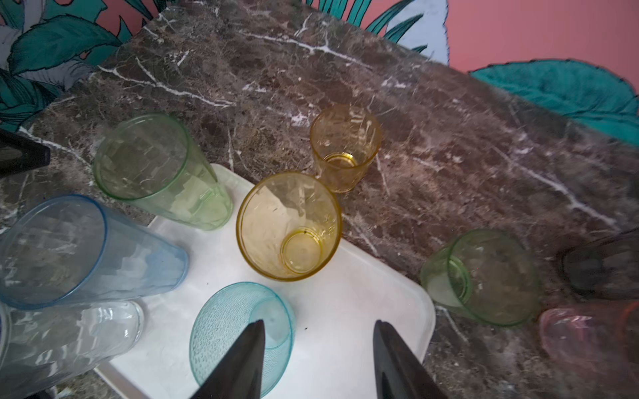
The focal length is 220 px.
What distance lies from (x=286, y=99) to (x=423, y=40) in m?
0.28

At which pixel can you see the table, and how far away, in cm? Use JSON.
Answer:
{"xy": [449, 155], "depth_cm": 35.6}

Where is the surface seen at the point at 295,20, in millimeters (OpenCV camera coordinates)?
(-43, -361, 464)

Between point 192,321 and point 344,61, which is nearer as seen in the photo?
point 192,321

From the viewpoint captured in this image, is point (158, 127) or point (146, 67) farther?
point (146, 67)

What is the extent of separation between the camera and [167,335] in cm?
27.7

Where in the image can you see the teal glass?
[221, 321]

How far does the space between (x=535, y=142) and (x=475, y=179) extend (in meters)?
0.13

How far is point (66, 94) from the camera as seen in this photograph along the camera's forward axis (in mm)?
411

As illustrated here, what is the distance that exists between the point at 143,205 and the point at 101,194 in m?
0.24

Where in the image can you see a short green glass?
[480, 276]

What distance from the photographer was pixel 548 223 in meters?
0.32

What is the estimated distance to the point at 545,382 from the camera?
0.845 feet

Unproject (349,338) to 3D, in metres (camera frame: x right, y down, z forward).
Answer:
(0.040, 0.150, 0.273)

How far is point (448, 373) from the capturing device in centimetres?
26.2

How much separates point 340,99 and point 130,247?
35.4cm

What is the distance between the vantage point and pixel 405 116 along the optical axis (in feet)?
1.25

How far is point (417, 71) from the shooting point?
1.357 ft

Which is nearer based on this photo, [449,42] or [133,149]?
[133,149]

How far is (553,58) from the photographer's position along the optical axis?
1.136 feet

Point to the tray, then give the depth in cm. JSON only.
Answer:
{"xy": [345, 311], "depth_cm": 28.3}
